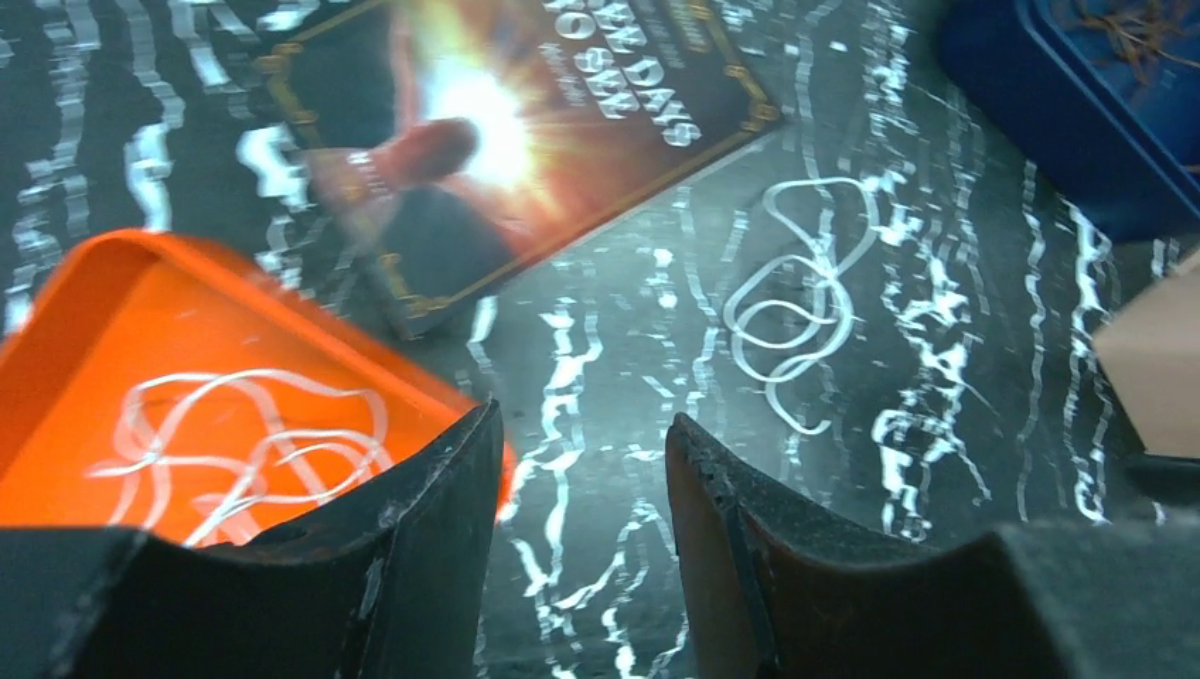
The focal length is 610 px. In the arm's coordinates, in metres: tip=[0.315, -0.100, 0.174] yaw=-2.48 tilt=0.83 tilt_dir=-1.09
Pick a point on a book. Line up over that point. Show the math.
Book: at (497, 119)
Spot straight below the gripper: (520, 360)
Error right in the picture: about -0.011 m
Error up in the picture: about 0.113 m
Picture right, in the arm's axes = (cos(yaw), sin(yaw)) = (cos(-2.48), sin(-2.48)) = (-0.789, -0.614)
Picture up, in the arm's axes = (-sin(yaw), cos(yaw)) = (0.614, -0.789)
Move = error right * picture right + error up * picture up = -0.011 * (-0.789, -0.614) + 0.113 * (0.614, -0.789) = (0.078, -0.082) m
New position = tip + move = (0.315, -0.100) + (0.078, -0.082) = (0.393, -0.182) m
Length of the move = sqrt(0.078^2 + (-0.082)^2) = 0.113 m
Lined up before moving (within 0.02 m)? 0.113 >= 0.02, so no
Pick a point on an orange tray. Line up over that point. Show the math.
Orange tray: at (156, 307)
Spot straight below the gripper: (520, 360)
Error right in the picture: about -0.162 m
Error up in the picture: about 0.026 m
Picture right, in the arm's axes = (cos(yaw), sin(yaw)) = (cos(-2.48), sin(-2.48)) = (-0.789, -0.614)
Picture up, in the arm's axes = (-sin(yaw), cos(yaw)) = (0.614, -0.789)
Move = error right * picture right + error up * picture up = -0.162 * (-0.789, -0.614) + 0.026 * (0.614, -0.789) = (0.144, 0.079) m
New position = tip + move = (0.315, -0.100) + (0.144, 0.079) = (0.459, -0.021) m
Length of the move = sqrt(0.144^2 + 0.079^2) = 0.164 m
Lined up before moving (within 0.02 m)? 0.164 >= 0.02, so no
